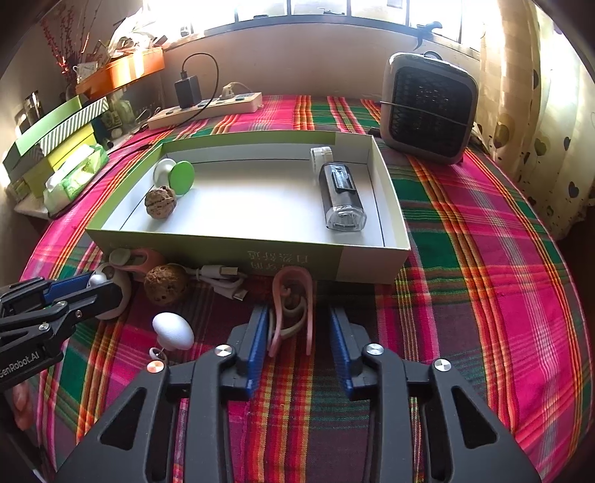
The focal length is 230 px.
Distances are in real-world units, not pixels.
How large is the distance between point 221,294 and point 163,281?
1.43 inches

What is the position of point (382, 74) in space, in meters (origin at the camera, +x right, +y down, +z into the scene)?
(0.202, -0.408, 0.390)

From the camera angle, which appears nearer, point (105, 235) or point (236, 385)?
point (236, 385)

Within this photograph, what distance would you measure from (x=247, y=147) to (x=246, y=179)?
4.3 centimetres

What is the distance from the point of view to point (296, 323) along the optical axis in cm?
11.9

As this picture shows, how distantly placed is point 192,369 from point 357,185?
0.621 feet

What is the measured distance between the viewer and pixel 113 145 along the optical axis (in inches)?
14.57

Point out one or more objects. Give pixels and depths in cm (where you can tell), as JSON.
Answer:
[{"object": "small heater", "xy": [427, 107], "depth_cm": 18.7}, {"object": "power strip", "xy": [211, 110], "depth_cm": 35.9}, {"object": "white cable", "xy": [222, 277]}, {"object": "pink loop clip", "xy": [290, 308], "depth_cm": 12.4}]

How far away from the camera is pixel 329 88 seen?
448 millimetres

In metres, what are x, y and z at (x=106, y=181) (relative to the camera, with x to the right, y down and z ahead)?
(-0.290, -0.103, 0.250)

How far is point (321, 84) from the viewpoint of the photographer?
1.458ft

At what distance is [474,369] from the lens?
9.4cm

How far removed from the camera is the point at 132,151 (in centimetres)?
31.2

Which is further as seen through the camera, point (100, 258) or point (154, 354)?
point (100, 258)

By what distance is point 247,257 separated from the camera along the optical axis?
0.12m

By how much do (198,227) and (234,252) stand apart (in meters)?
0.07

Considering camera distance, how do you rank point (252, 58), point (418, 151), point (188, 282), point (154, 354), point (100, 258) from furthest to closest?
point (252, 58) > point (418, 151) > point (100, 258) > point (188, 282) > point (154, 354)

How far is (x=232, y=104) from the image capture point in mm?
350
